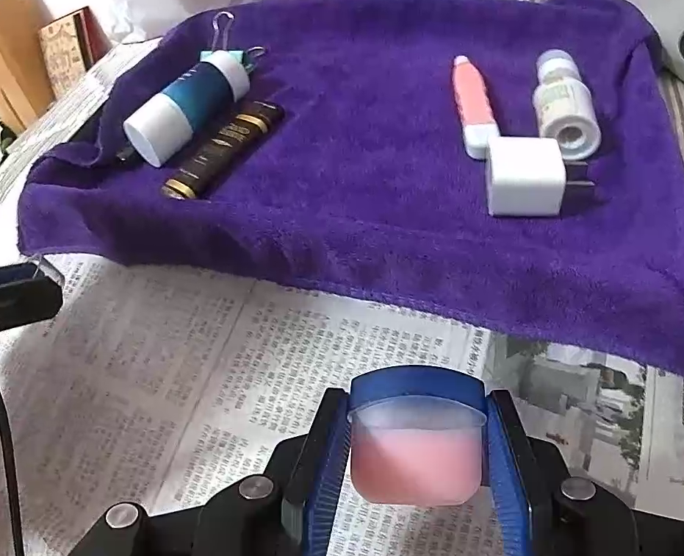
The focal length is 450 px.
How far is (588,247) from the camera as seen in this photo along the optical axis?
0.520 feet

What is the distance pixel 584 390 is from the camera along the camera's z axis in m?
0.14

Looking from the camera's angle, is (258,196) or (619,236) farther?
(258,196)

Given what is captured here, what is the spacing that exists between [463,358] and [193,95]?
0.666ft

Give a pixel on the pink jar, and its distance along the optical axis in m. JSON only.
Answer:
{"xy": [415, 460], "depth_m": 0.104}

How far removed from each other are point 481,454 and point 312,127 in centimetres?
18.9

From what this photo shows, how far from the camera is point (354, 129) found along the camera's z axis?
22.8cm

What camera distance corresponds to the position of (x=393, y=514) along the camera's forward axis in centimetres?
12.6

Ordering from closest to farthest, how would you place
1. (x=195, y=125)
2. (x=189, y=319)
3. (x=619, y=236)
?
(x=619, y=236), (x=189, y=319), (x=195, y=125)

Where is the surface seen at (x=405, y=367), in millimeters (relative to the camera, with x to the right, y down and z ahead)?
(16, 23, 113)

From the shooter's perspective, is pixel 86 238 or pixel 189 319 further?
pixel 86 238

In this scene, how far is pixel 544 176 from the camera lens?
15.4 cm

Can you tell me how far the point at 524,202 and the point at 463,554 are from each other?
0.13m

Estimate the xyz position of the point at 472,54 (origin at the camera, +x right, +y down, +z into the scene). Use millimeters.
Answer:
(77, -142, 251)

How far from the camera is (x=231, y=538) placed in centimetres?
6.5

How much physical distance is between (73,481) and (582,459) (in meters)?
0.19

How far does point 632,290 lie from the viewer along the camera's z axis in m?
0.11

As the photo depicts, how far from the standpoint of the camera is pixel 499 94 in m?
0.23
